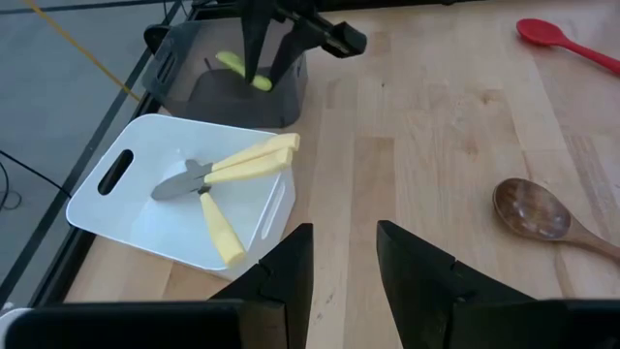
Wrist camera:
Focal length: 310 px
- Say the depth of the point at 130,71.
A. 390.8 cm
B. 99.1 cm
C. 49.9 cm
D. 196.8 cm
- D
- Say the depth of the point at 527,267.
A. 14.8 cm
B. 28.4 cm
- B
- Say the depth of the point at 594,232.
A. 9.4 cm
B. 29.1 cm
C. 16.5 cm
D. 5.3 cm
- B
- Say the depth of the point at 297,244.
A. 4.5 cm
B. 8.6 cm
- B
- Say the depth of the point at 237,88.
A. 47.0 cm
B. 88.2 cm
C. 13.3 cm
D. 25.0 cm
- A
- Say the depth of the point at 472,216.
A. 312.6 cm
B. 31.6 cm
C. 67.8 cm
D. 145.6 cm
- B
